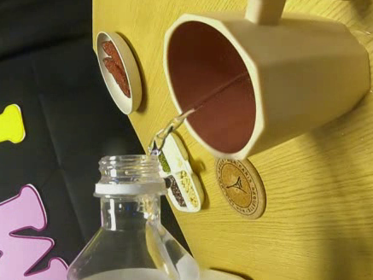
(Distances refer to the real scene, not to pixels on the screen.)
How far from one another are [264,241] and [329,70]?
265 millimetres

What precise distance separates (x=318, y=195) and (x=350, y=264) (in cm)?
7.4

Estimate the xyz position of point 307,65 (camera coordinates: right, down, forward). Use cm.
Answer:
(5.1, -3.7, 10.6)

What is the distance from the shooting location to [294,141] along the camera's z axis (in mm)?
225

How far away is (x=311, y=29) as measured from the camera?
4.56 inches

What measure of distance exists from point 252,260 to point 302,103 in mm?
318

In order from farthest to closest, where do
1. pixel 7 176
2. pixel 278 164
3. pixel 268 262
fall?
pixel 7 176 → pixel 268 262 → pixel 278 164

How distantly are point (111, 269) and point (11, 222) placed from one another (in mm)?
727

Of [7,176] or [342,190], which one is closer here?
[342,190]

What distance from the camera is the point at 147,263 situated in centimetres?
9.9

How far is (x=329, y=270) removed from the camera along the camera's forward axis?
0.208 metres

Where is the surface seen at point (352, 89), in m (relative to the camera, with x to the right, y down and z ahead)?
(0.088, -0.035, 0.128)

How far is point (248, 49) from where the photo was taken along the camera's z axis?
3.76 inches

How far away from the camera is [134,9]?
423 mm

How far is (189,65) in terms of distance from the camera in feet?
0.531

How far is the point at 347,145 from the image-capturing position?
0.170 meters

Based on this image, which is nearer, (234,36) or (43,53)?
(234,36)
